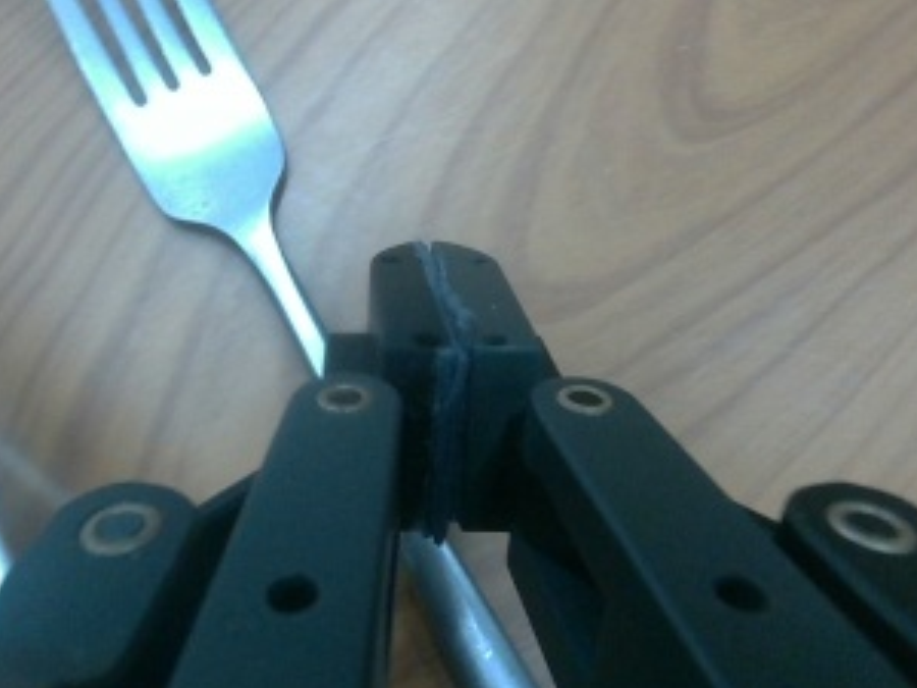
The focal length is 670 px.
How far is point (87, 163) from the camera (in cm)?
10.8
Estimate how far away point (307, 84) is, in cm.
11.3
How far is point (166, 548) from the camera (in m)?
0.06
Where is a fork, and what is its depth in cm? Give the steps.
Location: (160, 62)
Endpoints: (156, 202), (280, 135)
Size in pixels = sqrt((280 - 156)^2 + (202 - 135)^2) = 141 px
Physical size ≈ 2.3 cm
Depth = focal length * physical size / size in pixels = 670 * 2.3 / 141 = 10.9 cm
